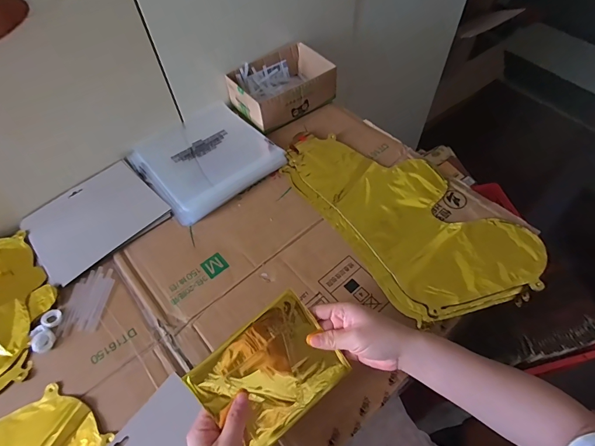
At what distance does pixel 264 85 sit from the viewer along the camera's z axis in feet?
2.374

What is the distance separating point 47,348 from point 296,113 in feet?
1.847

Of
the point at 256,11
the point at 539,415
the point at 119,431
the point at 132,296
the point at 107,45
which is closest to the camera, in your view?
the point at 539,415

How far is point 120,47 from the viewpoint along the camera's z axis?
0.615 metres

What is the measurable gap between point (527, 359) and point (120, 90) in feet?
3.048

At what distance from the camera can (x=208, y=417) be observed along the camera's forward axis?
1.134 ft

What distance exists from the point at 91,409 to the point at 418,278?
1.524 feet

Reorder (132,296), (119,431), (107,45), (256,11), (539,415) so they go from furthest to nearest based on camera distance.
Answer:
(256,11) > (107,45) > (132,296) > (119,431) > (539,415)

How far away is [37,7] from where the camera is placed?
53.2 cm

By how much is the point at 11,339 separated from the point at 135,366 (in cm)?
18.0

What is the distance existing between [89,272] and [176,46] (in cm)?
42.6

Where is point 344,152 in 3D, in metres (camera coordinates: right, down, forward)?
(0.087, -0.128, 0.653)

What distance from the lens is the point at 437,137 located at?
7.288ft

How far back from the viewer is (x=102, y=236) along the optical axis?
576 millimetres

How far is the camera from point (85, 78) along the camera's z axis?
0.607m

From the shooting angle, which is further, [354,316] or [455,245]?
[455,245]

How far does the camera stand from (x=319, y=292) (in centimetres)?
50.7

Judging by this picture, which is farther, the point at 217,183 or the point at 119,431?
the point at 217,183

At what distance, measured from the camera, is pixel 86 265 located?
1.786ft

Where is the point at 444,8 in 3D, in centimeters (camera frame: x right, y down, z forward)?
(46.6, -68.0, 114.9)

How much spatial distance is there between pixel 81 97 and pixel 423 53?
1.125 meters

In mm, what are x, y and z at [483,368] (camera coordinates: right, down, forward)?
(200, 157, 375)

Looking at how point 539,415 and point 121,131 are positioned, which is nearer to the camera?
point 539,415
